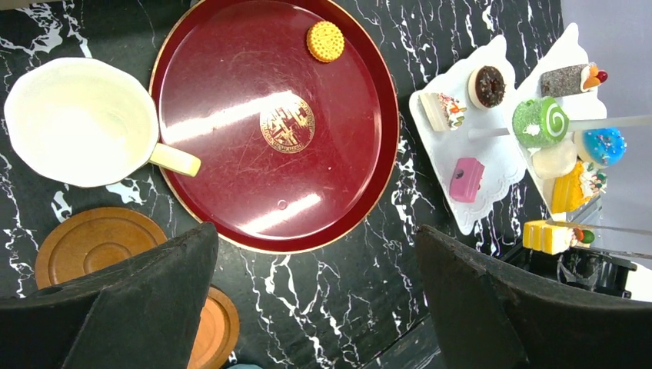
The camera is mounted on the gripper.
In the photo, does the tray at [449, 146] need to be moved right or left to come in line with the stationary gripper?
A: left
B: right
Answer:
A
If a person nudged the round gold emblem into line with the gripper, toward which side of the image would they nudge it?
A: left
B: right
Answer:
B
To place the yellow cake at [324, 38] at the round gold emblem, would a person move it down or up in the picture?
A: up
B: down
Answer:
B
